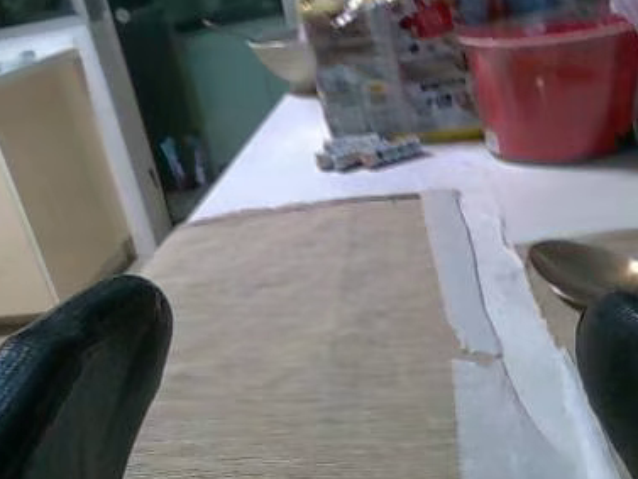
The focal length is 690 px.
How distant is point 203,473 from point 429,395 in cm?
8.4

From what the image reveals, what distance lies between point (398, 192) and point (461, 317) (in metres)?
0.177

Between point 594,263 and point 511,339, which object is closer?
point 511,339

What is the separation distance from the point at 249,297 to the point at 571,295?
15.4cm

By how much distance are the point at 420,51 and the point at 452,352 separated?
0.309 meters

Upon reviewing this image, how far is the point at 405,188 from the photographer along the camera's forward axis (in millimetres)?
457

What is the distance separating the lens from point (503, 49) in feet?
1.393

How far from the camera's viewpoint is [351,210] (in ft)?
1.418

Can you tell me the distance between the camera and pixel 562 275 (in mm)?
298

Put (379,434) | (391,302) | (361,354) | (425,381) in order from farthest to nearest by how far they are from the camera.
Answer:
(391,302), (361,354), (425,381), (379,434)

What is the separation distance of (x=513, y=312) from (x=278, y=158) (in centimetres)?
32.9

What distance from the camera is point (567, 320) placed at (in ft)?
0.899

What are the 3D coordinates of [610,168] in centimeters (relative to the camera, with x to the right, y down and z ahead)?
(18.2, -4.4, 42.1)

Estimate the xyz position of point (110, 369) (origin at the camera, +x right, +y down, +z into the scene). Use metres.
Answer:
(-0.025, 0.016, 0.082)

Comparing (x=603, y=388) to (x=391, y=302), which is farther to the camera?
(x=391, y=302)

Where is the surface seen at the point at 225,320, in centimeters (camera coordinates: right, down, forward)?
(-4.4, 3.9, 32.6)

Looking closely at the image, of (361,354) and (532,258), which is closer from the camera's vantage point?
(361,354)

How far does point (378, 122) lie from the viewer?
0.549 metres

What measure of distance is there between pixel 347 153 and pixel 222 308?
0.219m

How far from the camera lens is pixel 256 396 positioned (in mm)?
263

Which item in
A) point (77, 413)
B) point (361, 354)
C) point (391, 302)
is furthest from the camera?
point (391, 302)

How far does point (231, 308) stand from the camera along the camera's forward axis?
33.7 centimetres

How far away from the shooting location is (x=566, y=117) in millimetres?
426
